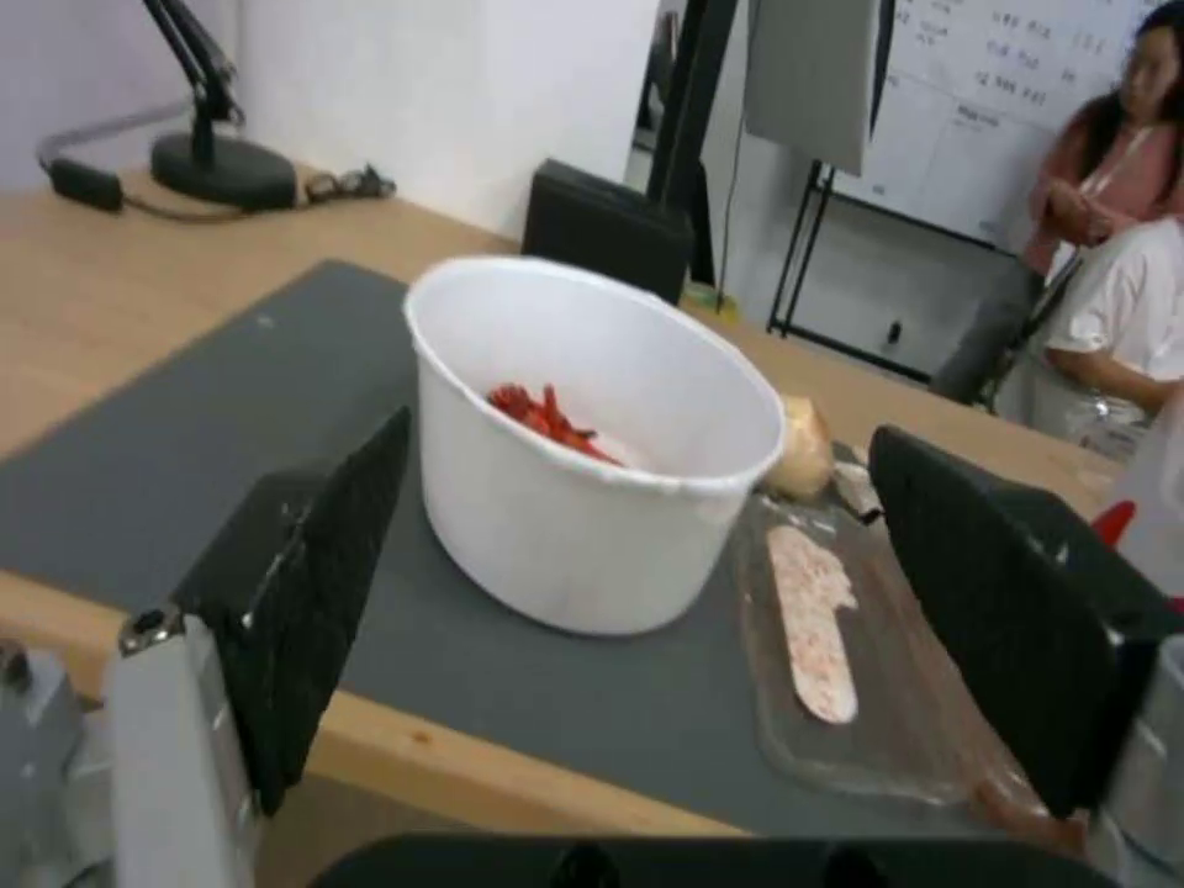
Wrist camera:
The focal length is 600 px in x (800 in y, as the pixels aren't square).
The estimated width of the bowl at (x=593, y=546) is 0.18 m.
